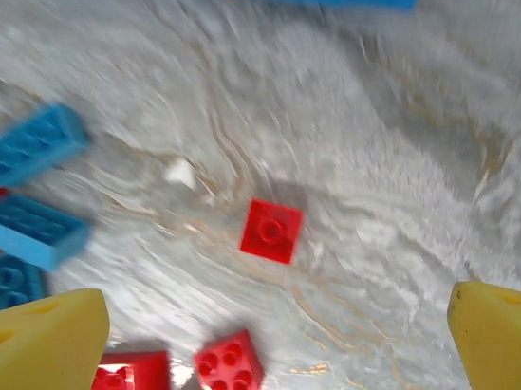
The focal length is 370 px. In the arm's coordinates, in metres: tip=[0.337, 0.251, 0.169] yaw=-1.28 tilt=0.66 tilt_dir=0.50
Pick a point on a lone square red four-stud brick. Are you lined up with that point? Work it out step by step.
Lone square red four-stud brick: pixel (272, 231)
Going straight down, the gripper lands at: (313, 264)
Gap right in the picture ≈ -0.022 m
Gap up in the picture ≈ 0.020 m
Picture right, in the arm's axes = (cos(yaw), sin(yaw)) = (cos(-1.28), sin(-1.28)) = (0.287, -0.958)
Picture up, in the arm's axes = (-sin(yaw), cos(yaw)) = (0.958, 0.287)
Move = gap right × picture right + gap up × picture up = -0.022 × (0.287, -0.958) + 0.020 × (0.958, 0.287) = (0.013, 0.027) m
New position = tip + move = (0.337, 0.251) + (0.013, 0.027) = (0.350, 0.278) m
Distance to move = √(0.013² + 0.027²) = 0.030 m
Lined up (within 0.02 m)? 0.030 ≥ 0.02, so no
